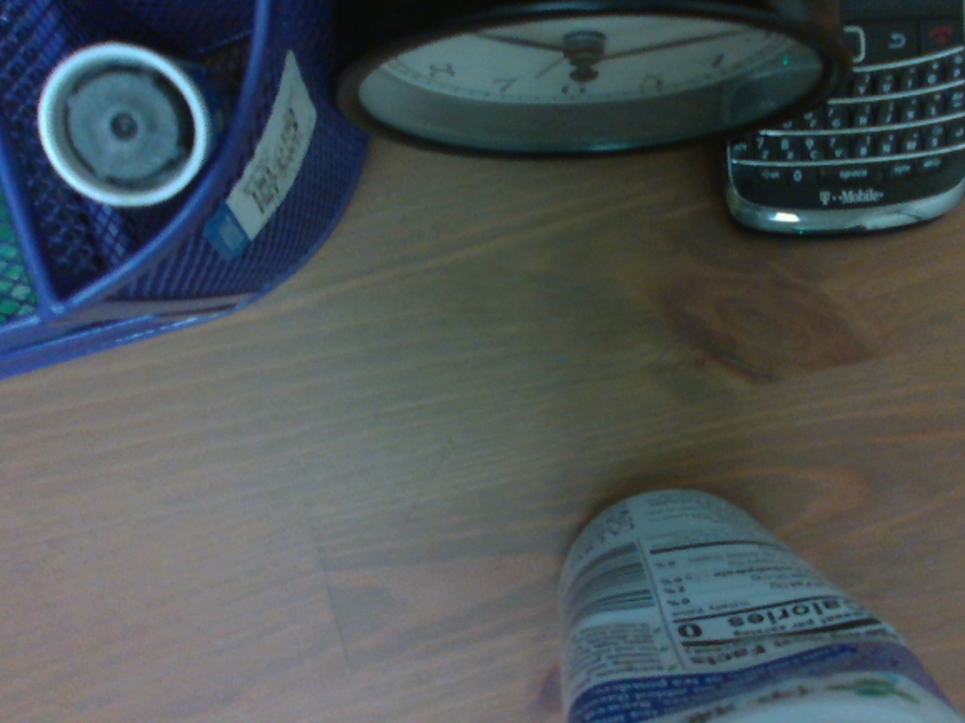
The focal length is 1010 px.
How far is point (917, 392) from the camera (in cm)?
26.4
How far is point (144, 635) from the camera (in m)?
0.258
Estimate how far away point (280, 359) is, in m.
0.256
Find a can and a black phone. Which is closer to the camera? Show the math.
Can: at (130, 119), depth ≈ 15.2 cm
Black phone: at (875, 160), depth ≈ 24.5 cm
Compare the depths: 15.2 < 24.5
Closer: can
